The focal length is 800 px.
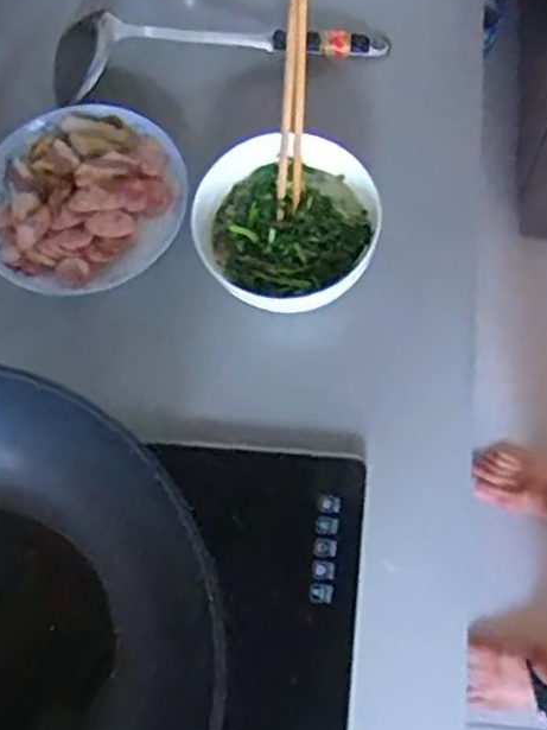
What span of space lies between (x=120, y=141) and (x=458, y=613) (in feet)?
2.942

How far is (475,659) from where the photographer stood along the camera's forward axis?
1.222m

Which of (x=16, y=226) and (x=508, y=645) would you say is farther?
(x=508, y=645)

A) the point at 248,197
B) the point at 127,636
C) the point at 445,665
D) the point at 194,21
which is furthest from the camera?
the point at 445,665

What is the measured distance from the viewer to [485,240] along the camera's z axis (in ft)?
4.466

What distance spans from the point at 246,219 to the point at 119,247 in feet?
0.371

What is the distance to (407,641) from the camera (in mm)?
1234

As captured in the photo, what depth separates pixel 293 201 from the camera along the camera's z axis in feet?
2.142

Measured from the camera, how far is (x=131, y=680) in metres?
0.592

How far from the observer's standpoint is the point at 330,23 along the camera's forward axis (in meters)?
0.715

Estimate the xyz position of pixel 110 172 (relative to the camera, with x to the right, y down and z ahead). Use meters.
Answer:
(-0.137, -0.164, 0.687)

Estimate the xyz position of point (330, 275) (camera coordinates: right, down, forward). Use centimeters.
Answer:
(4.5, -7.1, 63.2)

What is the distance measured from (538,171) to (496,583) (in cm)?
69.1

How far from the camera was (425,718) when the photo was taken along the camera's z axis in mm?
1184

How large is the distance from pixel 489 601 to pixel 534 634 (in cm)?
8.1

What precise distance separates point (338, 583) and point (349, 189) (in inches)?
12.26

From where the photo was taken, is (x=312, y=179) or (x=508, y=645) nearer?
(x=312, y=179)

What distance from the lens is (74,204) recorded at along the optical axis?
26.77 inches

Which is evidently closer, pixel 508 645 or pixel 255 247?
pixel 255 247

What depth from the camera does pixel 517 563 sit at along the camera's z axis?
4.167ft

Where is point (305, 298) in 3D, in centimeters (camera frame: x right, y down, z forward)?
(2.5, -5.2, 61.0)

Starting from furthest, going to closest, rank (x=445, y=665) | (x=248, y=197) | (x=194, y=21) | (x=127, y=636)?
1. (x=445, y=665)
2. (x=194, y=21)
3. (x=248, y=197)
4. (x=127, y=636)

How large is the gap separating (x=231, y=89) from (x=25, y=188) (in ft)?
0.684
